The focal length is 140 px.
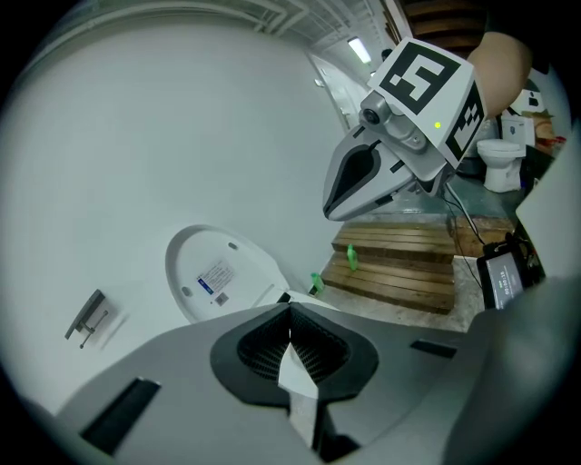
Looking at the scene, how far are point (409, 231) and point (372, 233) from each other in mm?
327

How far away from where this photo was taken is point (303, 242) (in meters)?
1.033

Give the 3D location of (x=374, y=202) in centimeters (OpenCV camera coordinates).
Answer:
(8.2, -3.1, 12.0)

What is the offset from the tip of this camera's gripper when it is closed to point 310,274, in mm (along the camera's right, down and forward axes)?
(155, 283, 993)

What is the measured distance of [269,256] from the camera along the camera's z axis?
2.030ft

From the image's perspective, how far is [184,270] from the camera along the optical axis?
0.450 m

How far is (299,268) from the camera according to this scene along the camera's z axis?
101.2 centimetres

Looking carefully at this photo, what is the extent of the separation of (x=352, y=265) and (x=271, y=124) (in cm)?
121.2

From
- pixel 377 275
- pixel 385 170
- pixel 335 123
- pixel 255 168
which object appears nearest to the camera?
pixel 385 170

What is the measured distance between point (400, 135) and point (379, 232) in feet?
4.125

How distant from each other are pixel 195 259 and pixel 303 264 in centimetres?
75.3

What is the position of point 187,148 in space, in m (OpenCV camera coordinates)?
(-0.473, -0.394, 0.485)

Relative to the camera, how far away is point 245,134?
67.1 cm

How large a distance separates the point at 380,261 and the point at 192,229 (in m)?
1.267

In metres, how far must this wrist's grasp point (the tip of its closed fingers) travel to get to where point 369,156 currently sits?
0.163

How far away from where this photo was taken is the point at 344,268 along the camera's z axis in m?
1.134

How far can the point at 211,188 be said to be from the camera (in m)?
0.582

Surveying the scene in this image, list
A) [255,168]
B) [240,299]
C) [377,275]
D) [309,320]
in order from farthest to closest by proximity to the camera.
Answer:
[377,275]
[255,168]
[240,299]
[309,320]

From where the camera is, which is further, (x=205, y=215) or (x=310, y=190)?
(x=310, y=190)

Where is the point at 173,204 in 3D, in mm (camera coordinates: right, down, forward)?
(-497, -125, 478)

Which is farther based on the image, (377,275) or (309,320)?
(377,275)

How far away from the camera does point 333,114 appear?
1.363m

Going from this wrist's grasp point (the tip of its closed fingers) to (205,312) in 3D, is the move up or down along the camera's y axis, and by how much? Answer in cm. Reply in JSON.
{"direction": "down", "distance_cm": 26.6}

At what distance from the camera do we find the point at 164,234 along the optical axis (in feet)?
1.510

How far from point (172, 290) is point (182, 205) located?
1.147ft

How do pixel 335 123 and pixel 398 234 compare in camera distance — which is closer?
pixel 398 234

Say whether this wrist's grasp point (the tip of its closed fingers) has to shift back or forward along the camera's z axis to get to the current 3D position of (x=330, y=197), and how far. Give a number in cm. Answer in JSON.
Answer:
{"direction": "forward", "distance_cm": 5.2}
